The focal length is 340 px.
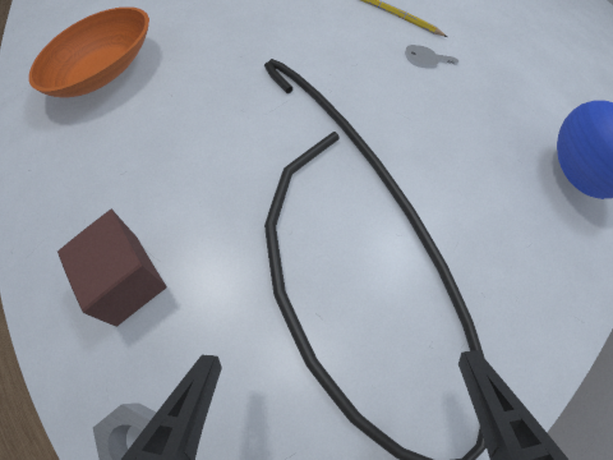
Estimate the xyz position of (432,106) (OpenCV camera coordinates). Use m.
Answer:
(0.081, -0.082, 0.203)

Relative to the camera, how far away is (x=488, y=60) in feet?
0.777

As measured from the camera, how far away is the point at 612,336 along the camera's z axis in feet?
1.932

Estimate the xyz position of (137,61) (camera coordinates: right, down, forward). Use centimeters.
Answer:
(-12.9, -12.3, 21.2)

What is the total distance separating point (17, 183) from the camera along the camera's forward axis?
16.6 centimetres

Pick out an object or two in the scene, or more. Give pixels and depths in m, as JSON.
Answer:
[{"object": "pencil", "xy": [405, 17], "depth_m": 0.247}, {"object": "bowl", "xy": [90, 53], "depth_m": 0.212}, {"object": "key", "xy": [427, 56], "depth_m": 0.223}, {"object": "cube", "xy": [110, 270], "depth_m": 0.116}, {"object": "nut", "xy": [115, 435], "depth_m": 0.107}, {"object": "ball", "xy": [602, 150], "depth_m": 0.138}]

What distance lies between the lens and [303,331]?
13.7 cm

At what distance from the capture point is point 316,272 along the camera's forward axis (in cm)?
15.2

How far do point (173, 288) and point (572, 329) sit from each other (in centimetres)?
20.9

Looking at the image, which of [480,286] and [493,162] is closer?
[480,286]

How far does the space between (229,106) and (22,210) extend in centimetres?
14.5

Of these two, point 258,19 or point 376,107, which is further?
point 258,19

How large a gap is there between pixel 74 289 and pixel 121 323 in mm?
33

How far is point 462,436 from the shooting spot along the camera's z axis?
121 mm

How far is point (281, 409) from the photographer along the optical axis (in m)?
0.126

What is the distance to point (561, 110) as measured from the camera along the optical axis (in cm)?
22.0

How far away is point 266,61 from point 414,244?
0.156 metres
